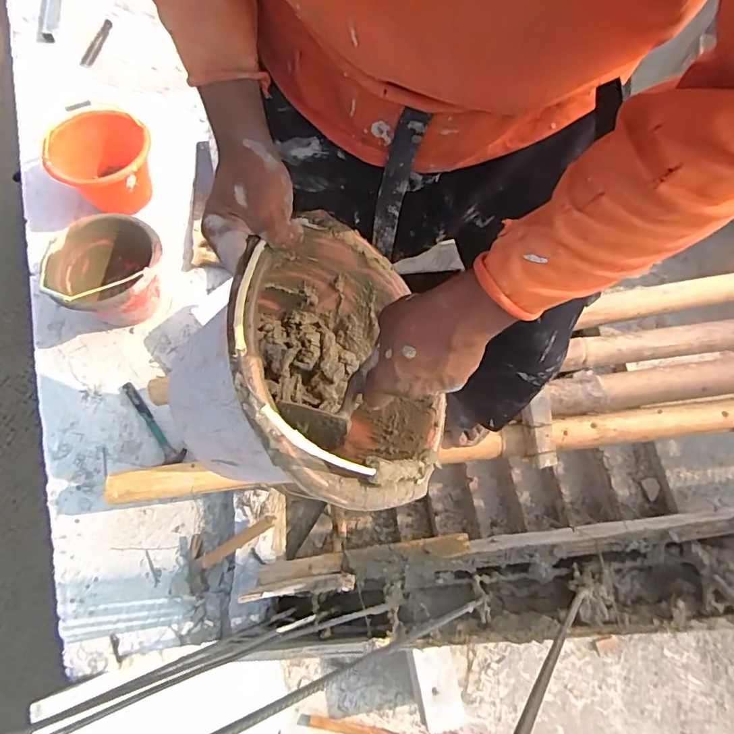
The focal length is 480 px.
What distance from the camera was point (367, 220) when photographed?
0.511 meters

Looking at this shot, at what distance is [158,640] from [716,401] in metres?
1.374

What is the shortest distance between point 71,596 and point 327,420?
105.4cm

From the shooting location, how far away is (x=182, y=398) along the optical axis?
46.2cm

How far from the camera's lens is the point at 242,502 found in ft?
3.655

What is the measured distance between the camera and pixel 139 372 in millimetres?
1297

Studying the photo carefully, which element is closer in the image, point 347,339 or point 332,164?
point 332,164

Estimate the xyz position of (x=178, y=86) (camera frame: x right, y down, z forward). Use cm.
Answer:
(-66.7, -99.3, 170.4)

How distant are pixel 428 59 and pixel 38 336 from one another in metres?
1.373

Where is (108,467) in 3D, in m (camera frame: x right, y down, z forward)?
(-0.645, 0.251, 1.201)

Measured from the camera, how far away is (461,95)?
1.103 ft

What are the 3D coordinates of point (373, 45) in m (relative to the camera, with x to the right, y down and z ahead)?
(0.004, -0.198, 0.297)

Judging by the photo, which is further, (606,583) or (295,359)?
(606,583)

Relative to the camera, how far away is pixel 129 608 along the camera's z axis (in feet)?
3.612

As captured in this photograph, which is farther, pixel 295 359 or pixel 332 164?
pixel 295 359

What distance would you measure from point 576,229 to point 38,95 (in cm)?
197.8

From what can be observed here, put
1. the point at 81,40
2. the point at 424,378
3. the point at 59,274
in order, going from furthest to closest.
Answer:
the point at 81,40
the point at 59,274
the point at 424,378

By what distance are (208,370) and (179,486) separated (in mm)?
749

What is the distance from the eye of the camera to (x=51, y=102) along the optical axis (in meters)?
1.616

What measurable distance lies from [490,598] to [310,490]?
22.91 inches

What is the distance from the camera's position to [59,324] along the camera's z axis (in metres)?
1.332

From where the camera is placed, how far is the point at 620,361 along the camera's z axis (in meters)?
1.094

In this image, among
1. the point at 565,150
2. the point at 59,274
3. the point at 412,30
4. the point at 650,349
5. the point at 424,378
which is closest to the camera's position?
the point at 412,30
